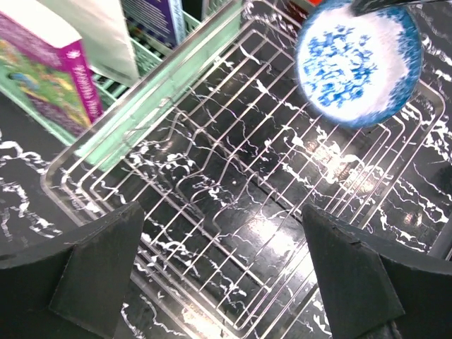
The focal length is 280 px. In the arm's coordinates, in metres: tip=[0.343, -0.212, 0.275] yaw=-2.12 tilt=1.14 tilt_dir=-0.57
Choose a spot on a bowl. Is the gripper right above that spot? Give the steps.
Bowl: pixel (358, 63)
Spot straight below the gripper: (219, 234)
Gap right in the image ≈ 0.137 m
Gap up in the image ≈ 0.160 m
Image right, in the arm's axes = (cos(yaw), sin(yaw)) = (cos(-2.12), sin(-2.12)) = (-0.522, -0.853)
Image up, in the arm's axes = (-sin(yaw), cos(yaw)) = (0.853, -0.522)
Move = gap right × image right + gap up × image up = 0.137 × (-0.522, -0.853) + 0.160 × (0.853, -0.522) = (0.065, -0.200) m
Target = tip + move = (0.343, -0.212) + (0.065, -0.200) = (0.408, -0.412) m
Distance to move = √(0.065² + (-0.200)²) = 0.210 m
Lined up (within 0.02 m)? 0.210 ≥ 0.02, so no
